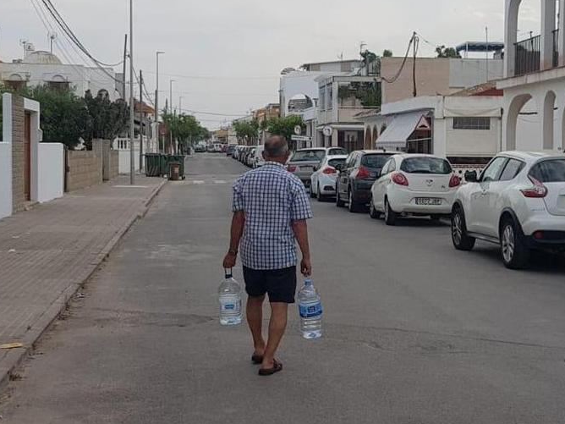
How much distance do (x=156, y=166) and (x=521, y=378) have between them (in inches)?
1980

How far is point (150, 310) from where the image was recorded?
11.4 metres

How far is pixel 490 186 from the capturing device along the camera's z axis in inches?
617

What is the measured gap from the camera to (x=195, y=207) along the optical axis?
30.1 meters

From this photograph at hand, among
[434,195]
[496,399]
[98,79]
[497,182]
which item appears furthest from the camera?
[98,79]

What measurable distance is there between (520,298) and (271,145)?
16.5ft

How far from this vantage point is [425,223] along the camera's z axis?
23.7 m

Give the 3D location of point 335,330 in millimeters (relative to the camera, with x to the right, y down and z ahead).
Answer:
(503, 1128, 9823)

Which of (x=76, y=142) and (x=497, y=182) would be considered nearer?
(x=497, y=182)

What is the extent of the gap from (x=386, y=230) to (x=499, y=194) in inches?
251

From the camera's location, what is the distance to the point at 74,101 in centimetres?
4609

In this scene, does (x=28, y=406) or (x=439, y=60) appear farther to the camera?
(x=439, y=60)

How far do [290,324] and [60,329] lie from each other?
226cm

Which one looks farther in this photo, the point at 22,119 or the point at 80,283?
the point at 22,119

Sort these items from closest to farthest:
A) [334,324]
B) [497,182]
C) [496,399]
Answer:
[496,399] < [334,324] < [497,182]

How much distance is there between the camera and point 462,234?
17.1 m

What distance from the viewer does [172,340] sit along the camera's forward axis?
9529 millimetres

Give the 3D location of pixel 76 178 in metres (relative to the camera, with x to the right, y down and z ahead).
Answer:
(-7.28, -1.16, 37.42)

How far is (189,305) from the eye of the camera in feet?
38.0

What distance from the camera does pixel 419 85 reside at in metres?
63.1

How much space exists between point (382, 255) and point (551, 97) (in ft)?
38.4

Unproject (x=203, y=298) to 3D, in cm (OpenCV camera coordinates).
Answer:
(-92, 100, 1212)

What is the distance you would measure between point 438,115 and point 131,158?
1330 cm
